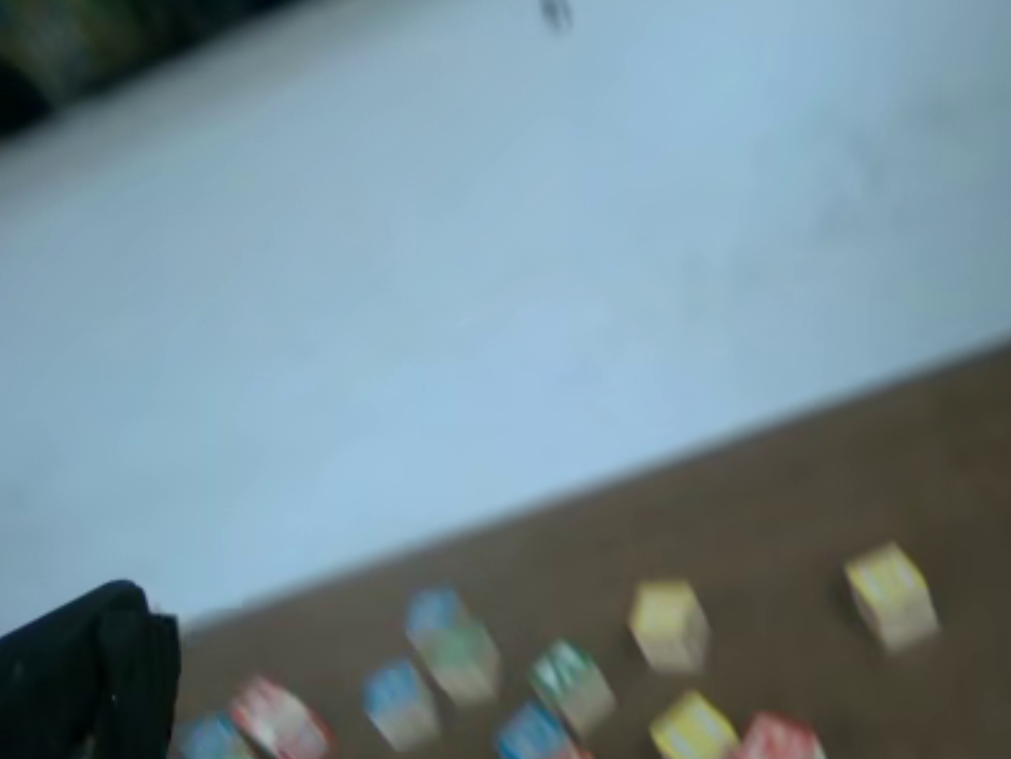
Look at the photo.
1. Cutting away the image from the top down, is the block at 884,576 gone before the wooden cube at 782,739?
Yes
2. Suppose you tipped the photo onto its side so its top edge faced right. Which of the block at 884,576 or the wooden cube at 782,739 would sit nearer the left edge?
The wooden cube
